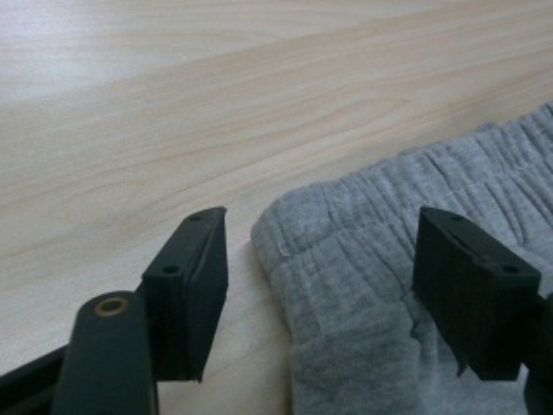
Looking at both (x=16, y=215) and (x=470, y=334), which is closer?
(x=470, y=334)

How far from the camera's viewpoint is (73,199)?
5.27 inches

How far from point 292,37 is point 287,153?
0.069 m

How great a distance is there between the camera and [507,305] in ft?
0.222

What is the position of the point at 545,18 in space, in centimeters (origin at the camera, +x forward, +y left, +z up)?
(24.1, -18.0, 12.7)

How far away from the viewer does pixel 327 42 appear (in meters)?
0.191

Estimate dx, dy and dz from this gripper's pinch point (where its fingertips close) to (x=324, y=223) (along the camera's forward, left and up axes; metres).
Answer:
(0.005, -0.001, 0.002)

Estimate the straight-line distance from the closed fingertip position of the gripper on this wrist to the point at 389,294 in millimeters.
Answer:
26

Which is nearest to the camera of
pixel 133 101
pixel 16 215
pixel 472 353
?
pixel 472 353

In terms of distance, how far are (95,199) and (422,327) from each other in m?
0.115

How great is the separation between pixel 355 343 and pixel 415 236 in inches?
1.80

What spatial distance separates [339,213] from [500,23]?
19.9 centimetres

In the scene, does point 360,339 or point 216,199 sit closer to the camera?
point 360,339

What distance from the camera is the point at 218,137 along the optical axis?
155mm

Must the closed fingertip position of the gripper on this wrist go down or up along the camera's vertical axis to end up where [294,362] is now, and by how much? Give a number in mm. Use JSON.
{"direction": "down", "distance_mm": 33}

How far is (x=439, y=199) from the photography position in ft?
0.456

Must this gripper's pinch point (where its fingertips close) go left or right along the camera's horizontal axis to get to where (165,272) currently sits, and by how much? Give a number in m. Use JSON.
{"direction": "left", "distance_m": 0.035}

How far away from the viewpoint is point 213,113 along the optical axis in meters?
0.160

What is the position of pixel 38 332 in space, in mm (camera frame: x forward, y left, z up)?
(115, 72, -38)

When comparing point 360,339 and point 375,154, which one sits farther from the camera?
point 375,154

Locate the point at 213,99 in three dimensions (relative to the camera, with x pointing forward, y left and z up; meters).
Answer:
(0.162, 0.027, 0.046)

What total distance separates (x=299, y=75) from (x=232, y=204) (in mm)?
76

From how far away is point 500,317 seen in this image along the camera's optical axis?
69 mm

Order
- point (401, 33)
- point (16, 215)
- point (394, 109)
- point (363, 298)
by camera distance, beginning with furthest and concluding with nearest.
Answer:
point (401, 33) > point (394, 109) > point (16, 215) > point (363, 298)

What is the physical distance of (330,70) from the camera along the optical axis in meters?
0.183

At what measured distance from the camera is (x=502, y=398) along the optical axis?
0.360ft
